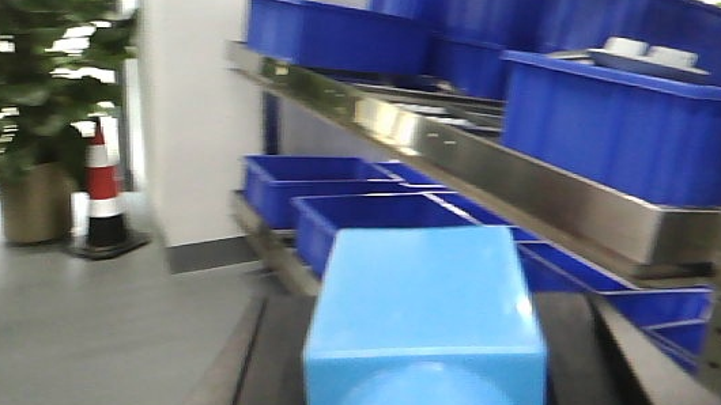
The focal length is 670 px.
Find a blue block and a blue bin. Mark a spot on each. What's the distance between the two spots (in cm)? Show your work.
Blue block: at (426, 347), depth ~ 8.4 cm
Blue bin: at (664, 142), depth ~ 84.2 cm
Difference across the image ~ 30.8 cm
Depth difference = 84.2 - 8.4 = 75.8 cm
Straight-line distance = sqrt(difference across the image**2 + depth difference**2) = sqrt(30.8**2 + 75.8**2) = 81.8 cm
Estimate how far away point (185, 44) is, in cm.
229.5
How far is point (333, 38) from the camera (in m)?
1.611
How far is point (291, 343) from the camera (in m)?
0.099
